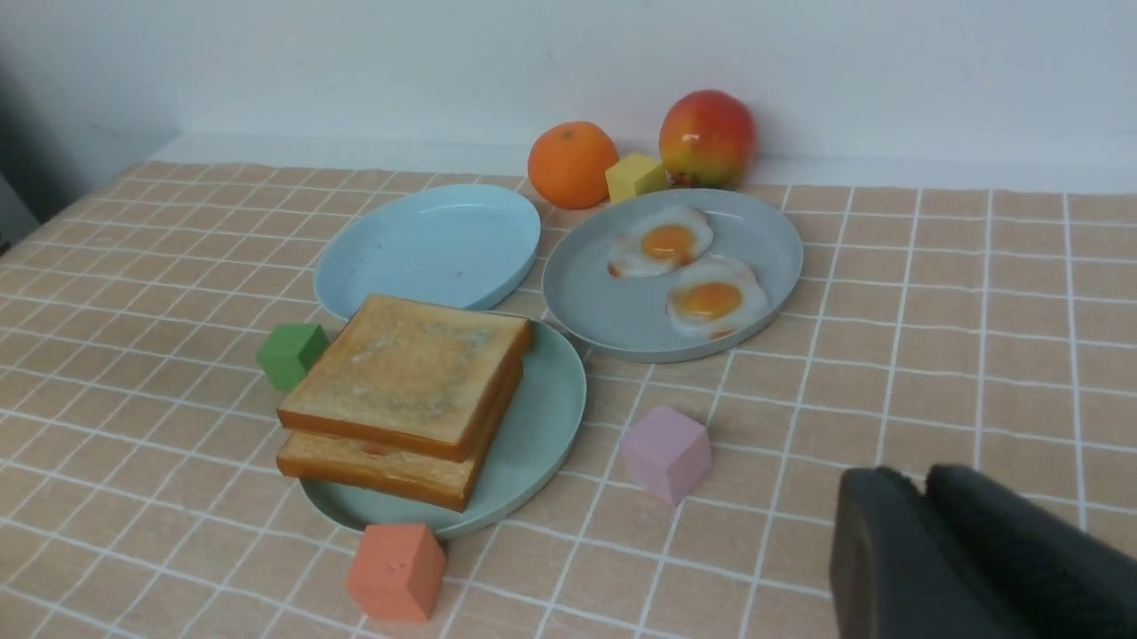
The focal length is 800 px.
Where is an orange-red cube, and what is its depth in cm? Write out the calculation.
Pixel: (396, 571)
Endpoints: (349, 569), (443, 574)
Span in the image = √((443 − 349)² + (574 − 569)²) = 94 px
Physical span ≈ 4.9 cm
Distance = focal length × physical span / span in the image = 800 × 4.9 / 94 = 41.7 cm
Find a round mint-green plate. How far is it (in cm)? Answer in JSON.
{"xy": [535, 437], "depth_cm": 50.0}
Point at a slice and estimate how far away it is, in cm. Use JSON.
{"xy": [393, 391], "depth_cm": 47.8}
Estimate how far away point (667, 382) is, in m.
0.51
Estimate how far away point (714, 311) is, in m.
0.54
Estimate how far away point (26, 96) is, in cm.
102.3
